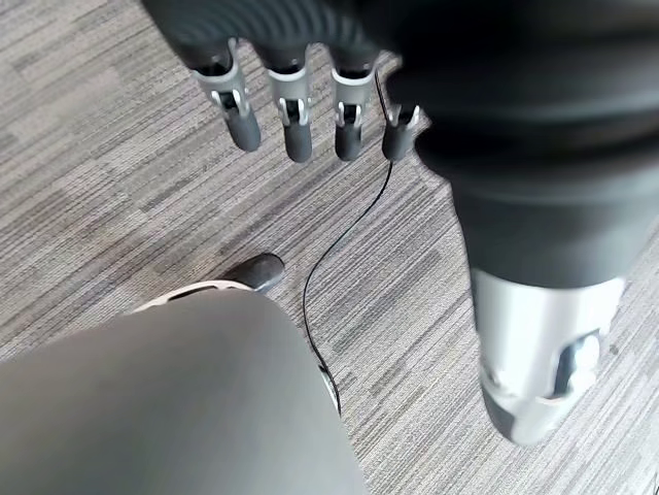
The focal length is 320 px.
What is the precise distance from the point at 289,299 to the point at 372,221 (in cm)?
22.6

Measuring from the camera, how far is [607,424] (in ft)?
2.613

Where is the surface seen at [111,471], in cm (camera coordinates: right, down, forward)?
(-6.8, 6.2, 9.8)

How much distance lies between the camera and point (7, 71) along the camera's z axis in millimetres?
503

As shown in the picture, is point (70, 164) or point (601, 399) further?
point (601, 399)

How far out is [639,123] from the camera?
2.86 inches

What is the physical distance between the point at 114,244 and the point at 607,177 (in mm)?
620

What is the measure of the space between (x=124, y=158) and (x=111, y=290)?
8.60 inches

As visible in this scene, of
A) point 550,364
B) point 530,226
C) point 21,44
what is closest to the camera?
point 530,226

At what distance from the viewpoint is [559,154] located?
63mm

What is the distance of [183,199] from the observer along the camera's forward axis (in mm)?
555

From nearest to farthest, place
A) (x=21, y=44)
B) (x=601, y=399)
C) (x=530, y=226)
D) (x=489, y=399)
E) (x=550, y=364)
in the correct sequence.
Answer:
(x=530, y=226) → (x=550, y=364) → (x=489, y=399) → (x=21, y=44) → (x=601, y=399)

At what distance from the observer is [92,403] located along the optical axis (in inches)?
4.41

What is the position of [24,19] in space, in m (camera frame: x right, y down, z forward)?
(-0.512, -0.405, 0.512)

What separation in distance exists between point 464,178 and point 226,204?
1.806ft

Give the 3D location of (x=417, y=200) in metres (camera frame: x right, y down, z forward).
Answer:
(0.170, -0.138, 0.679)

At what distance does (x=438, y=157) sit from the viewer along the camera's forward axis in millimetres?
79

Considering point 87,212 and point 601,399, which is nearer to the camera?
point 87,212

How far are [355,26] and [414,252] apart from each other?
0.617 metres

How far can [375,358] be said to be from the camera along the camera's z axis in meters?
0.637

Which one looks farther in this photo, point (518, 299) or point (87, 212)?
point (87, 212)

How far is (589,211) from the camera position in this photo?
68mm
